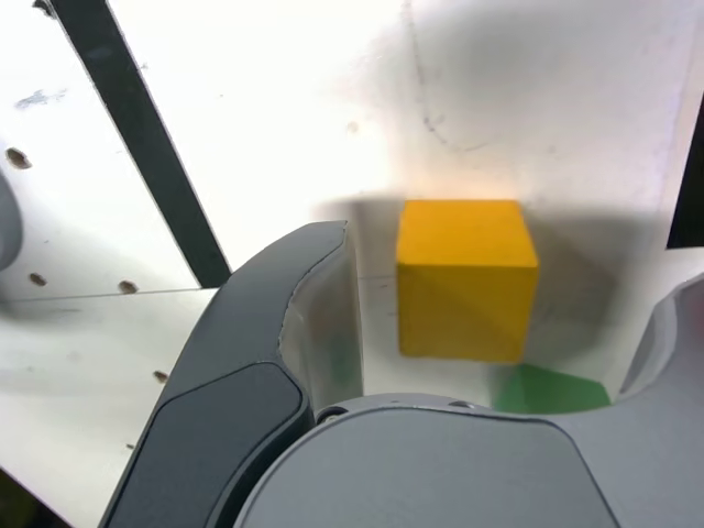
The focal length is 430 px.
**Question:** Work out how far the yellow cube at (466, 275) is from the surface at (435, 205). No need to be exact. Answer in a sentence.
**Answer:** It's about 38 mm.

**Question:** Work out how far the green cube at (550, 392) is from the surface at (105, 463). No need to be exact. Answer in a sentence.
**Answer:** It's about 328 mm.

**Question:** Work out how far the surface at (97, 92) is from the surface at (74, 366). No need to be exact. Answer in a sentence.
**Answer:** It's about 179 mm.

